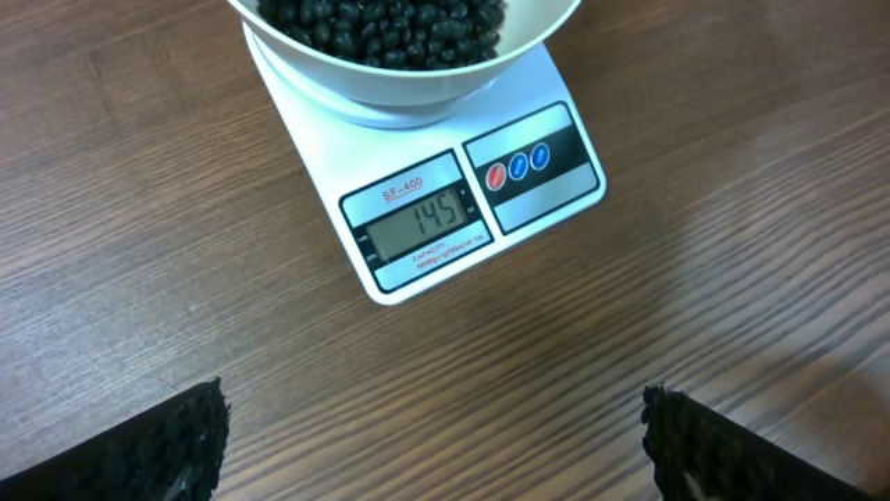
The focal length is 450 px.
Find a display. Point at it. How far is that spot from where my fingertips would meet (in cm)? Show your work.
Where the fingertips would meet: at (442, 411), depth: about 9.5 cm
Display: at (427, 217), depth: about 24.1 cm
Ahead = object depth - fingertip depth = 24.1 - 9.5 = 14.6 cm
Right of the fingertips: about -0.9 cm
Down from the fingertips: about -5.2 cm
Total distance = sqrt(ahead^2 + right^2 + down^2) = sqrt(14.6^2 + (-0.9)^2 + (-5.2)^2) = 15.5 cm
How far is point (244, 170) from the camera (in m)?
0.245
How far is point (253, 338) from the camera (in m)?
0.237
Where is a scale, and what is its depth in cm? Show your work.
Position in the image: (449, 178)
Edges: (308, 171), (548, 55)
Span in pixels = sqrt((548 - 308)^2 + (171 - 55)^2) = 267 px
Real span: about 14.9 cm
Depth = focal length * real span / span in pixels = 450 * 14.9 / 267 = 25.1 cm
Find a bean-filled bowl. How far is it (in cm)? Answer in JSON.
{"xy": [397, 53], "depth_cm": 20.6}
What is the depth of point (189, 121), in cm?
24.3
